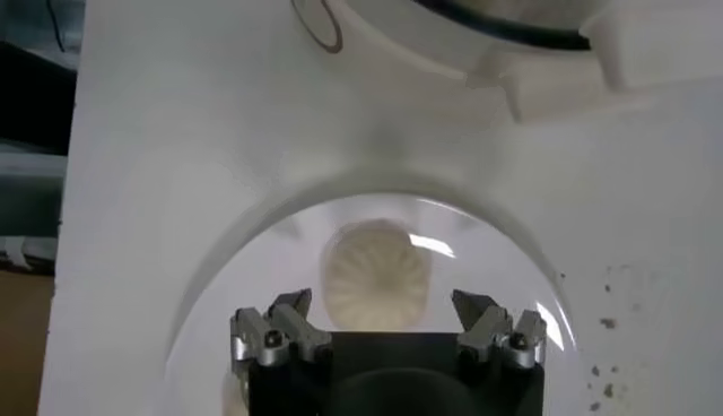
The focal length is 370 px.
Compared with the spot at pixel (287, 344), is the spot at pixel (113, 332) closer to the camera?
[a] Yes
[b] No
[b]
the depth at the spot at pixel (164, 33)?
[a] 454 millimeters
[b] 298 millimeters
[b]
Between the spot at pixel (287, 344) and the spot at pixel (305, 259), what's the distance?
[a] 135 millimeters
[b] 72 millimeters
[a]
